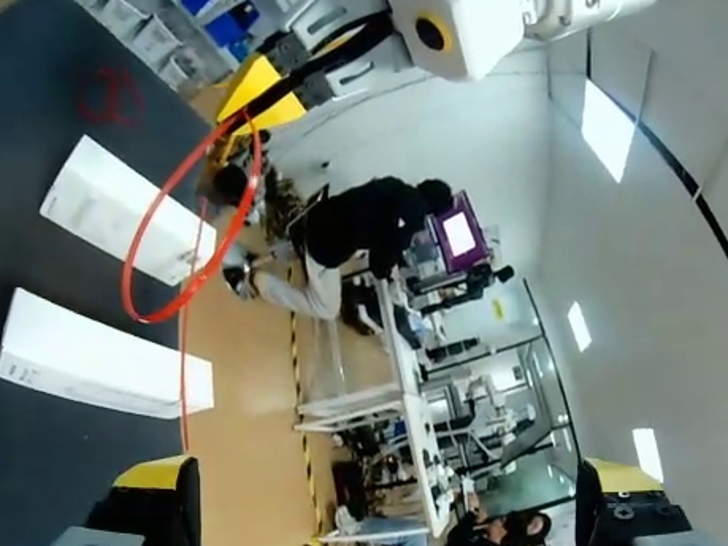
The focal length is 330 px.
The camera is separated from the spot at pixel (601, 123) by 6 ft.
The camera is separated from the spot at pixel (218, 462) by 4 ft.
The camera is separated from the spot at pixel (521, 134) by 9 ft.
